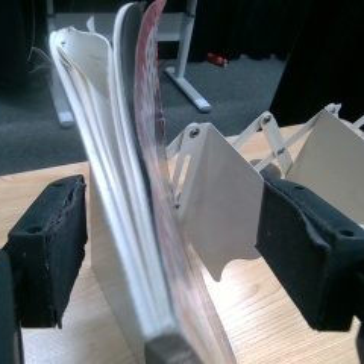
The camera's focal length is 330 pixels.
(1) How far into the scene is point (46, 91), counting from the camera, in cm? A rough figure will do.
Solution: 169 cm
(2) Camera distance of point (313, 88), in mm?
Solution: 1430 mm
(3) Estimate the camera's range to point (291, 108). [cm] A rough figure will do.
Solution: 153 cm
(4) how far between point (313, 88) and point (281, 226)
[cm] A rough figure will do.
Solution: 149 cm
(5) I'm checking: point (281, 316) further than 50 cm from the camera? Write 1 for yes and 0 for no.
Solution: 0
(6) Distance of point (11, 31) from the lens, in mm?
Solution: 1292 mm
